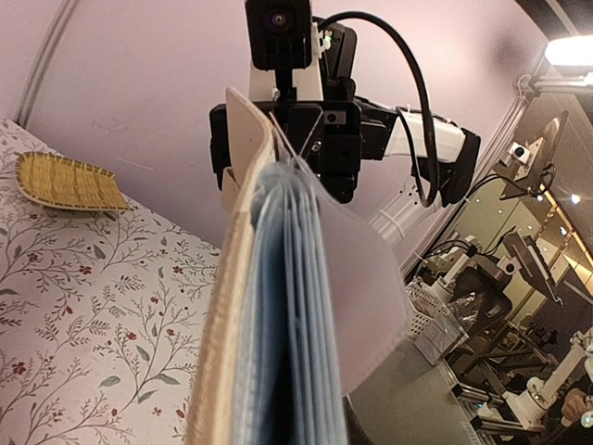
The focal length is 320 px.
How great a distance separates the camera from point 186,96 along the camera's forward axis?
0.596 metres

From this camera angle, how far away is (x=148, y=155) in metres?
0.628

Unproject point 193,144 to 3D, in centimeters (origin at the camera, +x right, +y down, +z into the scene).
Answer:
(-21.1, -15.5, 62.9)

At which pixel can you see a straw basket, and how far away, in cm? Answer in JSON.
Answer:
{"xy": [69, 181], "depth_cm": 46.9}

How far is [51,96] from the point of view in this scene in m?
0.556

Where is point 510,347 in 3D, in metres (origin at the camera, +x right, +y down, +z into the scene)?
(2.457, 1.462, 2.794)

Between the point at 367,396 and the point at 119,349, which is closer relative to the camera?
the point at 119,349

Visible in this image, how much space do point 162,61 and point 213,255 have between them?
16.44 inches

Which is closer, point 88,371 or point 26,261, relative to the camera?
point 88,371

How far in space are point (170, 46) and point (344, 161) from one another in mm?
553

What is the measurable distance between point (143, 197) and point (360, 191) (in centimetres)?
48.6

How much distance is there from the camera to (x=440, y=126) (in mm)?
389

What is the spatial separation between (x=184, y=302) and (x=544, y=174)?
2.303 feet

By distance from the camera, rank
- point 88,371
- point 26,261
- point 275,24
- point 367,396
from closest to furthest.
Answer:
point 275,24 → point 88,371 → point 26,261 → point 367,396

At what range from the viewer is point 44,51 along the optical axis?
1.632ft

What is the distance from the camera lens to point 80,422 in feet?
0.627

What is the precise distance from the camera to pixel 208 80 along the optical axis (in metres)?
0.588

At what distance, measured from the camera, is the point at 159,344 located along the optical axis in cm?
33.4
